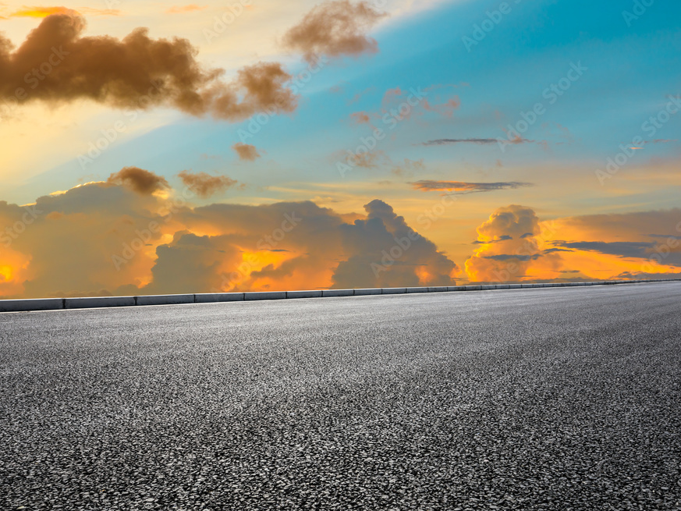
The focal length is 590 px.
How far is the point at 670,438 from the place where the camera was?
13.3 feet

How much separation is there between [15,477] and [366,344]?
239 inches

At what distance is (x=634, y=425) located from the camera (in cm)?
435

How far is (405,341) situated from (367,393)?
157 inches

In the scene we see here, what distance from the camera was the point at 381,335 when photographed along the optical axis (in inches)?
395

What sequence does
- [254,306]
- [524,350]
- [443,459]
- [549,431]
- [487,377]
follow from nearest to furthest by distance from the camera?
[443,459]
[549,431]
[487,377]
[524,350]
[254,306]

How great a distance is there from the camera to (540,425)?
429 cm

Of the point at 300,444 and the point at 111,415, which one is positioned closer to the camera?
the point at 300,444

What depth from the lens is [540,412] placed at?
4696mm

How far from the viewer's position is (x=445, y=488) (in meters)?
3.04

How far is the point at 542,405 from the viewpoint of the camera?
495 cm

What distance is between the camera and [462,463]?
3.41 metres

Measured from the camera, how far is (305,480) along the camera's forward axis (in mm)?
3121

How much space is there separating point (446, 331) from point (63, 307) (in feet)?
39.8

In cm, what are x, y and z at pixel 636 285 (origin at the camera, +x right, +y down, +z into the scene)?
(2415, 244, 4854)

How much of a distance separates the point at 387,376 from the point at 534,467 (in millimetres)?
2892

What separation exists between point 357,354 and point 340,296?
18.5 meters

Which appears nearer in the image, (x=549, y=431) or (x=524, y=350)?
(x=549, y=431)

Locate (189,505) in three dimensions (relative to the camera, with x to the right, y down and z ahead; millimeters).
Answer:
(-720, 1199, 2801)

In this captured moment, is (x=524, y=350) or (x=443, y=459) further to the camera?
(x=524, y=350)

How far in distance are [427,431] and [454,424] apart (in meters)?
0.30

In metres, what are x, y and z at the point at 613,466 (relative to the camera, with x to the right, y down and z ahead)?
(1.57, 1.22, 3.43)

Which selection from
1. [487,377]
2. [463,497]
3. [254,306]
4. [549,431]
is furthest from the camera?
[254,306]
